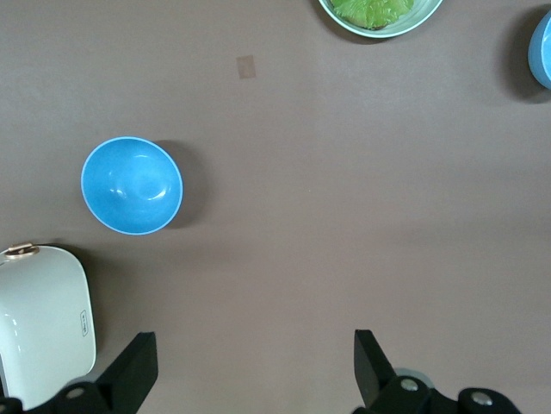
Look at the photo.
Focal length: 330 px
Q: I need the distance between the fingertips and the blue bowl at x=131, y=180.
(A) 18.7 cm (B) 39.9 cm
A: B
